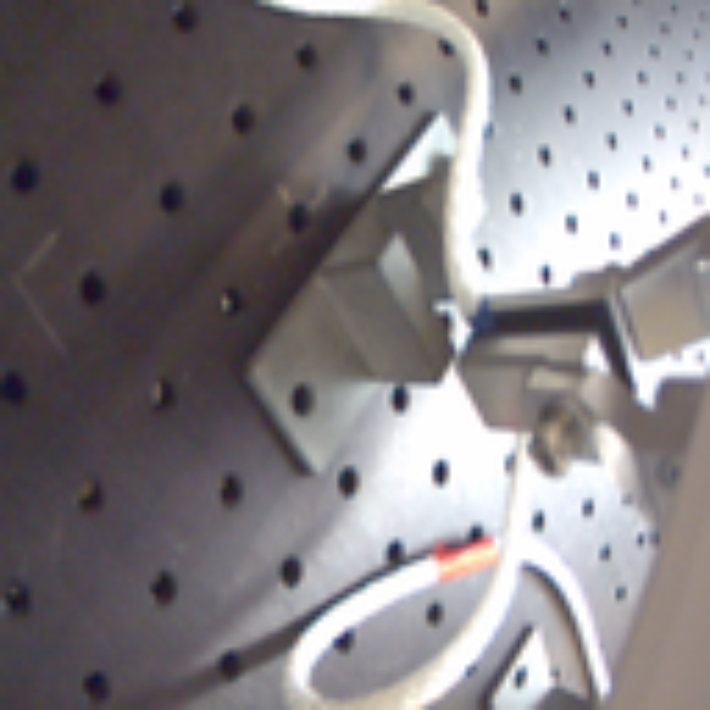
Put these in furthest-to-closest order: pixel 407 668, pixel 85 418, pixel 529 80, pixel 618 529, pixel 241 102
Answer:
1. pixel 618 529
2. pixel 529 80
3. pixel 407 668
4. pixel 241 102
5. pixel 85 418

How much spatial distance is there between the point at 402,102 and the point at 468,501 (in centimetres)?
10.0

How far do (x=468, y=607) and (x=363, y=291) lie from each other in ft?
0.321

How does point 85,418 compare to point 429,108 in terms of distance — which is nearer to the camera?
point 85,418

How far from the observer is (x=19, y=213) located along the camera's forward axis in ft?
0.360

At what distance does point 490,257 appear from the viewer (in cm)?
19.6

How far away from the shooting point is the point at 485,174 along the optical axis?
193 millimetres

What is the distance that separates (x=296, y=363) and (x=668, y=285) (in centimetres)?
8.8

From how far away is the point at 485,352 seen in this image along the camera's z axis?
0.128 metres

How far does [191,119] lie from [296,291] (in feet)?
0.141

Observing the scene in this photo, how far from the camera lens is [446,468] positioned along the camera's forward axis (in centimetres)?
18.5

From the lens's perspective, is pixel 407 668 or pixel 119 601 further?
pixel 407 668

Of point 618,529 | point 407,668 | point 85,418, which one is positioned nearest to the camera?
point 85,418

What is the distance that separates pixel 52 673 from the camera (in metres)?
0.114

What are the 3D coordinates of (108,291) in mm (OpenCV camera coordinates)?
(-56, -11, 122)

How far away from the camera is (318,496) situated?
15.5 cm

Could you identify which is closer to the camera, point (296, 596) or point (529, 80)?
point (296, 596)

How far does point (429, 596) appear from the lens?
0.179 m

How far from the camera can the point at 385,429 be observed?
0.551 feet

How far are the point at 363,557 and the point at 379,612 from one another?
1.5 cm

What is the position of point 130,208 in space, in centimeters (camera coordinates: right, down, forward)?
(-5.3, -2.6, 12.5)

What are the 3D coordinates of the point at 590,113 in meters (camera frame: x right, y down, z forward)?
(0.101, -0.081, 0.234)

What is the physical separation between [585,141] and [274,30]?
0.146 metres
